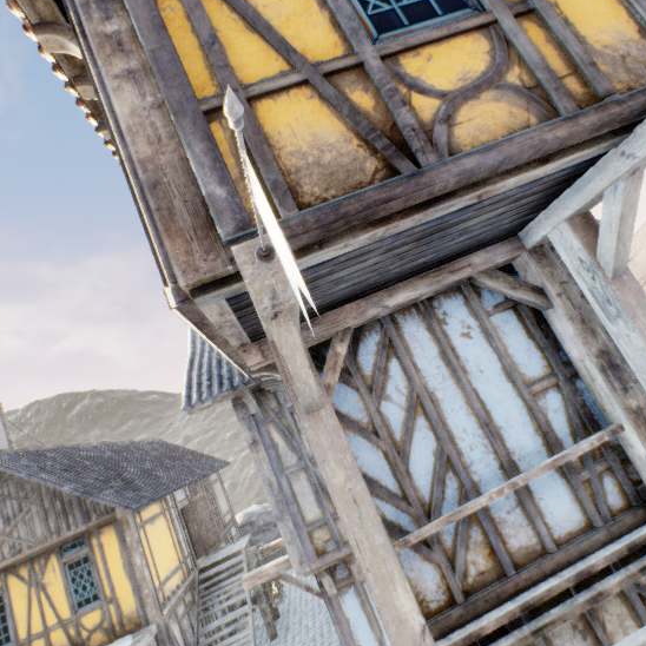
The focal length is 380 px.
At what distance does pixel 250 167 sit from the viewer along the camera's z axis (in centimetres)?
107

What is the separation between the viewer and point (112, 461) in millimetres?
13732

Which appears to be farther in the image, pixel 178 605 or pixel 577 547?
pixel 178 605

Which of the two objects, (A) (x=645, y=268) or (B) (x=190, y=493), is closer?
(B) (x=190, y=493)

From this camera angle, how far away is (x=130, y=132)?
223 centimetres

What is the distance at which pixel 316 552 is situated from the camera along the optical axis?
229 inches

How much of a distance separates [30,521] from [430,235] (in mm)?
12785

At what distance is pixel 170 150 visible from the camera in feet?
7.26

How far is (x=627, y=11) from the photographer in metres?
2.69

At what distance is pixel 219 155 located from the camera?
7.14ft

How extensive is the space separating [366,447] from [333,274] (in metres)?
1.82

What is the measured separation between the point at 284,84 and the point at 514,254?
9.01ft

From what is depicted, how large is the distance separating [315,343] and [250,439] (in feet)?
10.9

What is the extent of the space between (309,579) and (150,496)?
30.5 feet

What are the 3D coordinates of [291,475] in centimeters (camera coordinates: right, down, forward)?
(-51, 248, 609)

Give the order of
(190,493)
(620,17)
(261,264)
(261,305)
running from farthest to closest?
1. (190,493)
2. (620,17)
3. (261,305)
4. (261,264)

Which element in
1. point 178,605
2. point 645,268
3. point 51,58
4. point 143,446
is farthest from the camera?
point 645,268

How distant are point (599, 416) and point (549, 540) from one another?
1.32 meters

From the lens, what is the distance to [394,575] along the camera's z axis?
249 cm

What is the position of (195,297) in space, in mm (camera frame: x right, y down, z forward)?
(-708, -140, 2083)

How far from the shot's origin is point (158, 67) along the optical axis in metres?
2.32

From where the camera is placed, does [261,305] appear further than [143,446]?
No

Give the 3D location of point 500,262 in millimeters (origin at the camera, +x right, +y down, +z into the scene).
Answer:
(1785, -610, 3820)
